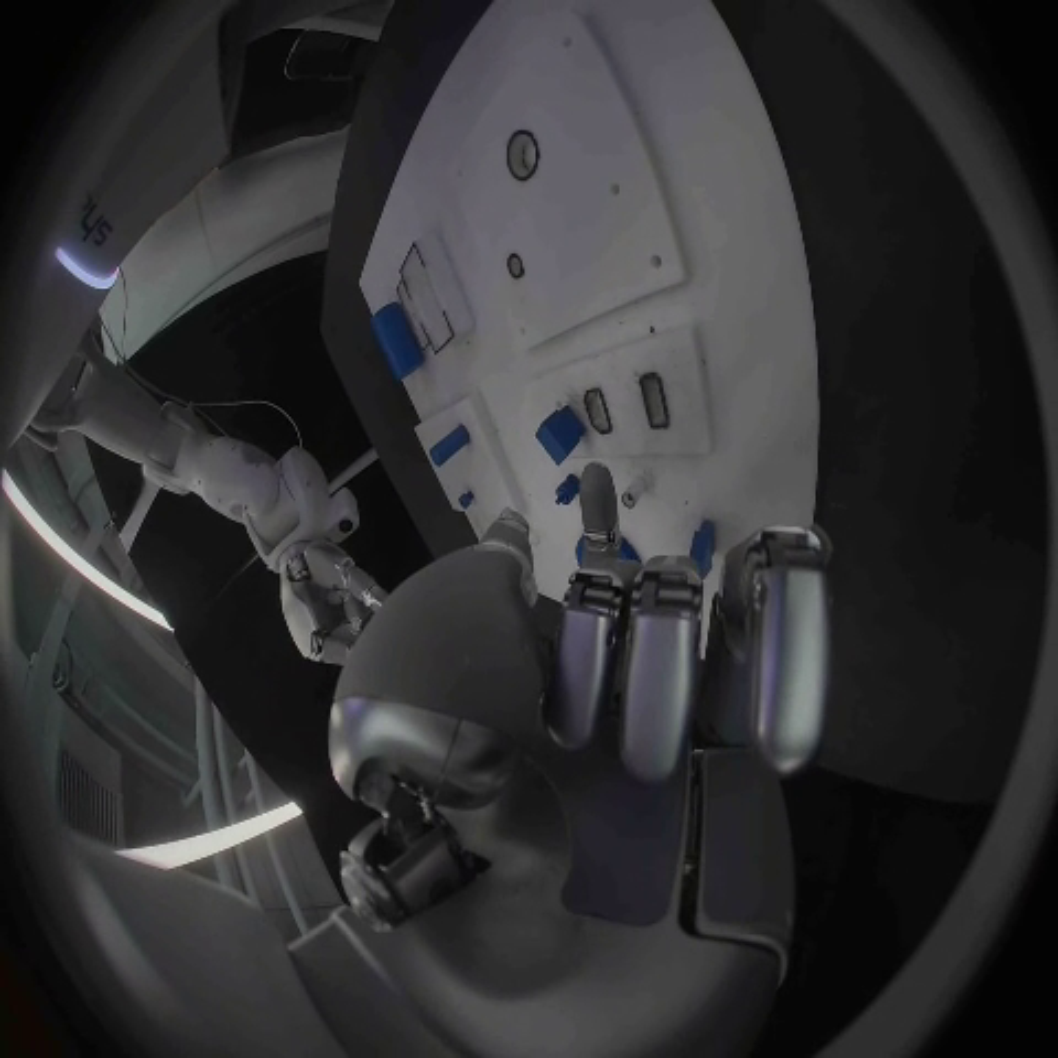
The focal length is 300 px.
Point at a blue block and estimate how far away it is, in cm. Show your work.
Position in the image: (560, 430)
Edge pixels: (544, 449), (576, 418)
Apparent span = √((576 − 544)² + (449 − 418)²) = 45 px
Real span ≈ 2.6 cm
Depth = focal length × real span ÷ apparent span = 300 × 2.6 ÷ 45 = 17.3 cm
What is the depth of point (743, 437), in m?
0.122
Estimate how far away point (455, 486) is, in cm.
35.4
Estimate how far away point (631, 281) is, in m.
0.113
